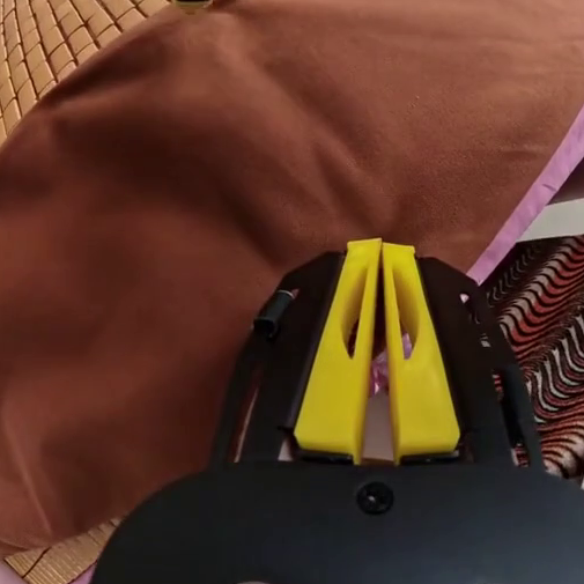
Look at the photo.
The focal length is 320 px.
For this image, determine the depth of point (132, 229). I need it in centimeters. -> 19.3 cm.
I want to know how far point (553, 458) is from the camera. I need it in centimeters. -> 18.0 cm.
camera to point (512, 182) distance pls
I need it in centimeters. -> 16.3 cm.
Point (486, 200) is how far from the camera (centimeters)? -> 16.6 cm.
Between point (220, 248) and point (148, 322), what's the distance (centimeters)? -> 6.5 cm.
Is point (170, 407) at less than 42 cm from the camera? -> Yes.
